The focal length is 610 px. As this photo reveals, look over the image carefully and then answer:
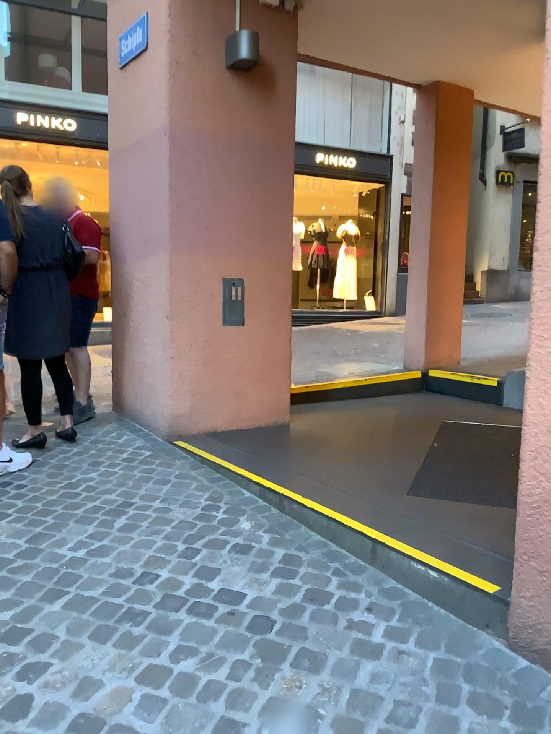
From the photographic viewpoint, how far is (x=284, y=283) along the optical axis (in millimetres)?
4117

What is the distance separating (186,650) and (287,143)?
3180 mm

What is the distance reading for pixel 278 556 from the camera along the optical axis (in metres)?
2.35

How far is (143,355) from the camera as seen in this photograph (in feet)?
12.9

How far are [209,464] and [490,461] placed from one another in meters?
1.52

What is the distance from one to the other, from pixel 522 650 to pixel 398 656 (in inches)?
14.0

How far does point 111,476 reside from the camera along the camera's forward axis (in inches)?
125

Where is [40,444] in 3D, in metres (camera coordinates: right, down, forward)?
(-1.37, 0.50, 3.60)

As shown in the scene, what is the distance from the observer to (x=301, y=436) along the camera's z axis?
388 centimetres

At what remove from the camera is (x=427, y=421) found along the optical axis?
4312mm

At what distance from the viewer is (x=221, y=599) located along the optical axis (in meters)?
2.07

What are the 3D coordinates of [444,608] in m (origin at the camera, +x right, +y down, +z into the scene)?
(0.55, 0.81, 1.99)

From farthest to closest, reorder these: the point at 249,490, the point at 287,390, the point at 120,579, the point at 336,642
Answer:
the point at 287,390
the point at 249,490
the point at 120,579
the point at 336,642

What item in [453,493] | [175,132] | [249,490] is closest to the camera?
[453,493]

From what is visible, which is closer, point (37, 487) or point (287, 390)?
point (37, 487)

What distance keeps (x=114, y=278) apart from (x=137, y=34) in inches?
62.4

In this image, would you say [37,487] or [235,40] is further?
[235,40]

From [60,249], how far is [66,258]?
0.06 metres

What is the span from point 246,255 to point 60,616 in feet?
8.27

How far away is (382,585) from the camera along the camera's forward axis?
2145mm

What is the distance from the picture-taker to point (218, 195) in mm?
3791

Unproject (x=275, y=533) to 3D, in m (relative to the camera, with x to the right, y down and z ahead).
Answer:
(0.00, 0.72, 2.54)

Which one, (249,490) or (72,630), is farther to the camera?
(249,490)
